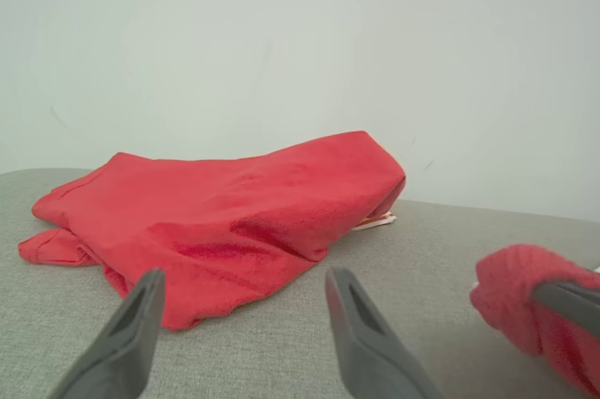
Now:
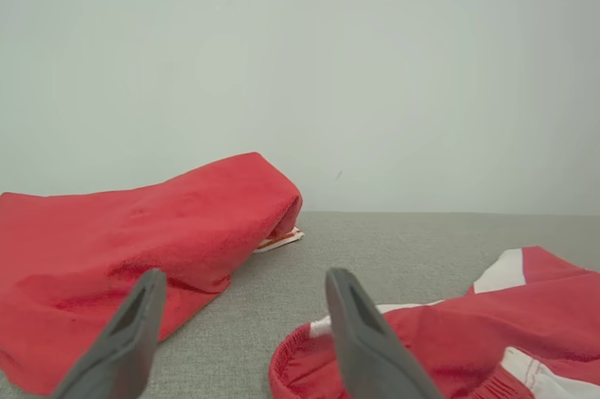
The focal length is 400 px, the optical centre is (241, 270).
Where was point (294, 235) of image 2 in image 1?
[387, 218]
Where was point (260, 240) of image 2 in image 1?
[362, 217]
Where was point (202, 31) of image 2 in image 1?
[310, 11]
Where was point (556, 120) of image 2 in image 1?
out of view
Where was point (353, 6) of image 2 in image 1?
out of view
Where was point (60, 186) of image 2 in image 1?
[154, 153]
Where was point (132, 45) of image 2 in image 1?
[240, 21]
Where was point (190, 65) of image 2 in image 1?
[293, 44]
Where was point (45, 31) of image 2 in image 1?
[160, 3]
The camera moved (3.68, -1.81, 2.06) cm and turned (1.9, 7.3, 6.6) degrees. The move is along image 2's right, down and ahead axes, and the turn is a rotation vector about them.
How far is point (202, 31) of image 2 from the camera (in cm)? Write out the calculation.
Match in image 1: (310, 11)
Lens distortion: too large to triangulate
Depth ≈ 53.3 cm
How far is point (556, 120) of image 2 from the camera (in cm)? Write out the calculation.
Match in image 1: out of view, so can't triangulate
Depth ≈ 63.2 cm
